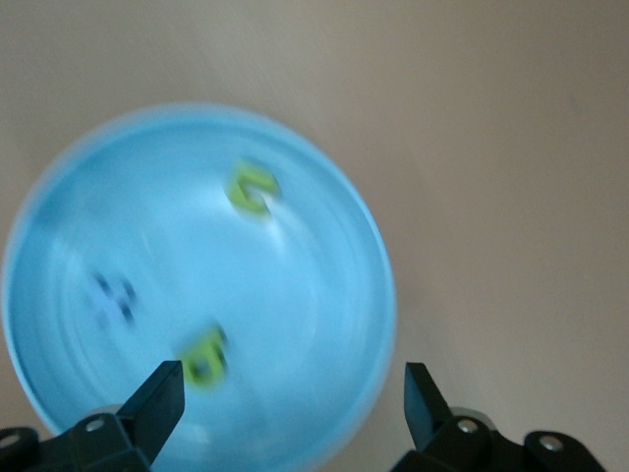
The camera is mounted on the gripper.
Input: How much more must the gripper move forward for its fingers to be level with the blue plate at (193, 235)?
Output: Around 5.3 centimetres
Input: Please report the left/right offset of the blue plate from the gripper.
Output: Left by 5.9 centimetres
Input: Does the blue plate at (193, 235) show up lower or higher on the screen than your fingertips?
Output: Higher
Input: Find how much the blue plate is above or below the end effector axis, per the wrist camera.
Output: Up by 6.0 centimetres
